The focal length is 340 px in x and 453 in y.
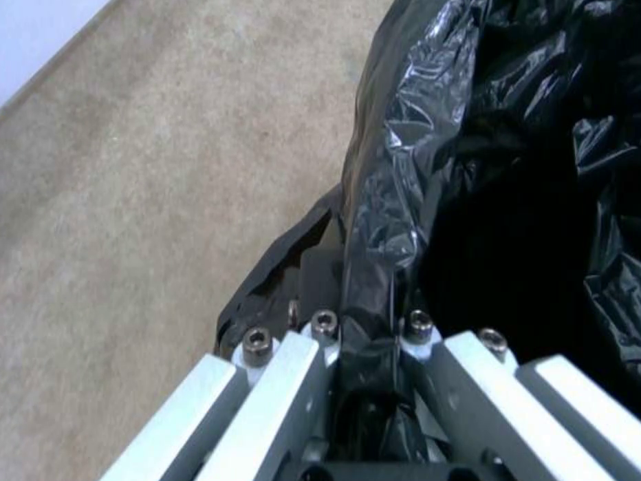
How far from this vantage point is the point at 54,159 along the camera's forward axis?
49.9 centimetres

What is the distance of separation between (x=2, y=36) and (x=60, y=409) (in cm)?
40.3

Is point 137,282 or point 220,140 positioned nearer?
point 137,282

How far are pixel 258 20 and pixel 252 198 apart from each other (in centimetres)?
33.6

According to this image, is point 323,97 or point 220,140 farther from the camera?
point 323,97

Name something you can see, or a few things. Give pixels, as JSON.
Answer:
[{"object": "black liner", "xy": [374, 270]}]

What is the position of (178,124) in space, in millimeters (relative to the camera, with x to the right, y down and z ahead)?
(-238, -147, 559)

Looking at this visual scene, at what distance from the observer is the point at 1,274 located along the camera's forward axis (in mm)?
426

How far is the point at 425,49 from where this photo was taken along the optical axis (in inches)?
4.53

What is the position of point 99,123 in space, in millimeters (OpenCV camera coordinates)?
(-357, -142, 535)

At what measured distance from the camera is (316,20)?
72.1cm

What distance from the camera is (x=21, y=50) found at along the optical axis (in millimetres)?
498

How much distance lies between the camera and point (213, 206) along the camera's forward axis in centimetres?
51.2

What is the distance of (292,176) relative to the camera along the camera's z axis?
0.556m

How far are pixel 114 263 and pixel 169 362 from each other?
0.135m

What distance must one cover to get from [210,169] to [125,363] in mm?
245

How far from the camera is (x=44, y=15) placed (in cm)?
51.5

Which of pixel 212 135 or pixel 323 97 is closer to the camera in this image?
pixel 212 135
